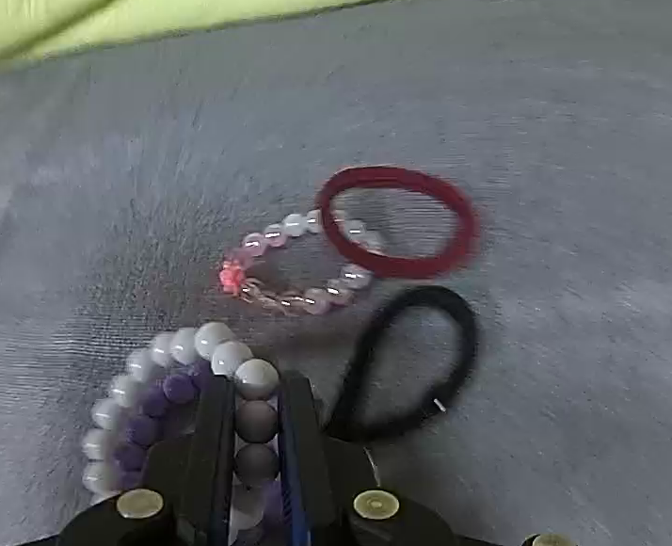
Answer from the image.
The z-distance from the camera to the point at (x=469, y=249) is 18.0 centimetres.
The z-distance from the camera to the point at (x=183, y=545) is 7.0 centimetres.
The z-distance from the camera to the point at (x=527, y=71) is 23.0 centimetres.
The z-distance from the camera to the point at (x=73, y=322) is 19.0 centimetres.
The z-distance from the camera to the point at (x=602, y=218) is 18.4 centimetres.
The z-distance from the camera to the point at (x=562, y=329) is 16.4 centimetres.
